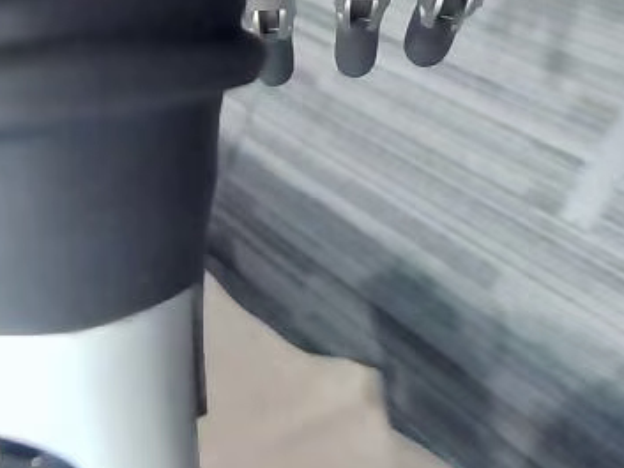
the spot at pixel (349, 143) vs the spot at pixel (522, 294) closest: The spot at pixel (522, 294).
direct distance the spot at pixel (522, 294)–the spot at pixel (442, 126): 21.3 centimeters.
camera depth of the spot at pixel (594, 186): 55.9 centimeters.
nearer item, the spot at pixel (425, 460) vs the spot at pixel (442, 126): The spot at pixel (425, 460).
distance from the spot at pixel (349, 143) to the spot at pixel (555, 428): 40.9 centimeters.
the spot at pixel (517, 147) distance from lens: 59.7 centimeters.
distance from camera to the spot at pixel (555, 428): 60.8 centimeters.
